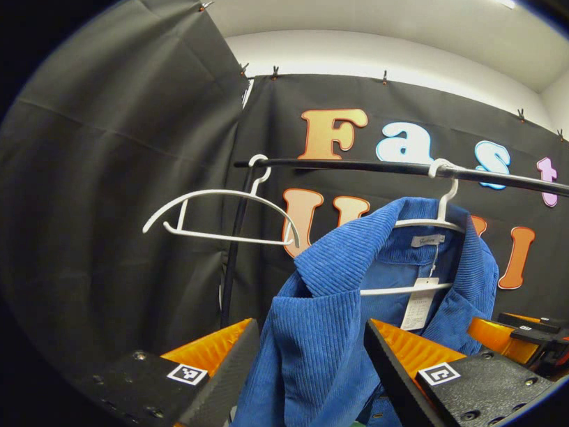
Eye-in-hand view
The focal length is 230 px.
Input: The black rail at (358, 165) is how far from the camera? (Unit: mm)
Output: approximately 308 millimeters
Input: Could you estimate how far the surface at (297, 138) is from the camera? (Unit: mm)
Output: approximately 868 millimeters
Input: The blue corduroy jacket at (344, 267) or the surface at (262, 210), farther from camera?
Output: the surface at (262, 210)
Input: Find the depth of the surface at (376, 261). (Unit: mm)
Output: approximately 238 millimeters
